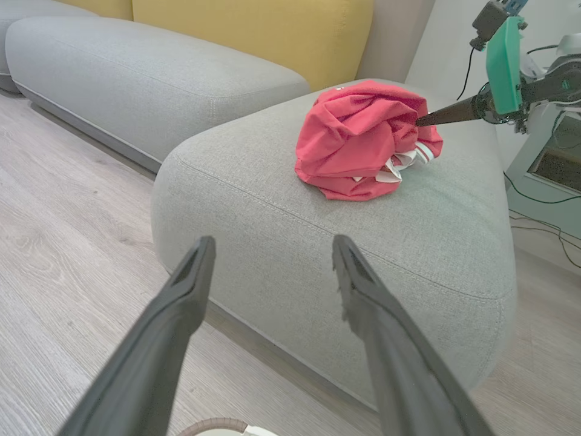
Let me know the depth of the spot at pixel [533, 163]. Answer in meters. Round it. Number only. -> 1.18
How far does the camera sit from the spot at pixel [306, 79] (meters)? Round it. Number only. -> 1.10
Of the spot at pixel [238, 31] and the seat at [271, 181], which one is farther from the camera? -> spot at pixel [238, 31]
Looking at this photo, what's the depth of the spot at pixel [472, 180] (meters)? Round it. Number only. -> 0.51
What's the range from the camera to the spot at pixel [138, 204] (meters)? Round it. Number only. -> 0.84
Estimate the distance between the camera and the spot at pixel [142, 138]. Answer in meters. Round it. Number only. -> 0.84
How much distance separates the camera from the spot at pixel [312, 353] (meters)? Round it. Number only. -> 0.43
